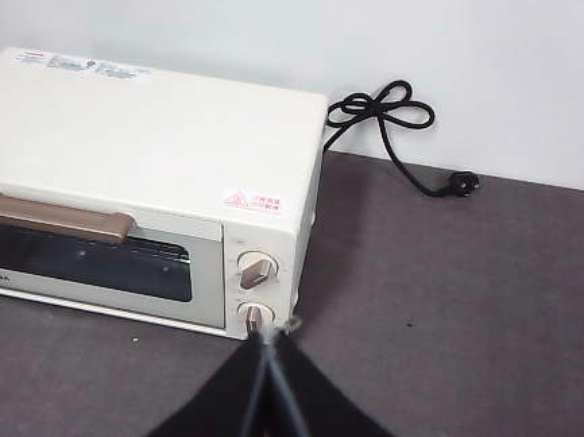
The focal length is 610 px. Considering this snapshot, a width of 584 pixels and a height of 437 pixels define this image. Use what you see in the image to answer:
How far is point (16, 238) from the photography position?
0.587 m

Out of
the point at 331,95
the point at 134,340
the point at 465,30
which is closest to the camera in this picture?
the point at 134,340

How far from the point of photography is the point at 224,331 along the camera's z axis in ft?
2.072

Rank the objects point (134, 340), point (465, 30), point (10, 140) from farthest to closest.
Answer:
point (465, 30)
point (134, 340)
point (10, 140)

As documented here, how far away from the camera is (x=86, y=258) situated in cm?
58.6

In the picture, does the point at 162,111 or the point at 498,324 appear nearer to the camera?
the point at 162,111

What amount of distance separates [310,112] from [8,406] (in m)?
0.420

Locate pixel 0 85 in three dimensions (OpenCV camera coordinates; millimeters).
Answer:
(-301, -137, 623)

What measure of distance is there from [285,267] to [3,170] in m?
0.264

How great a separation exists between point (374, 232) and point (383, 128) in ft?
0.497

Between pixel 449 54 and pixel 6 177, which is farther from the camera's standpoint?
pixel 449 54

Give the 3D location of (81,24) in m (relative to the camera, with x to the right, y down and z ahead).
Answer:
(-0.289, -0.266, 0.833)

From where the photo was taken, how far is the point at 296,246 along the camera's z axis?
51.9 cm

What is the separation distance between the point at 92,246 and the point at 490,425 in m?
0.433

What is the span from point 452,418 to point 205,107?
40.4cm

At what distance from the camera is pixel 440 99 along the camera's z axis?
0.827 metres

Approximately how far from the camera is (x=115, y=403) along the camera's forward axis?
23.58 inches

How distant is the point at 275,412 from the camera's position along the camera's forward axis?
0.109m

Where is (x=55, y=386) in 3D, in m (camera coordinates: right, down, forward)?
(-0.239, 0.170, 0.607)

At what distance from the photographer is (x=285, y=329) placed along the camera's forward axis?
24.36 inches

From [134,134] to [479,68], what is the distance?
45.3cm

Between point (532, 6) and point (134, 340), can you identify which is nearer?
point (134, 340)

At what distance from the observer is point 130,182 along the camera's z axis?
53.2 centimetres
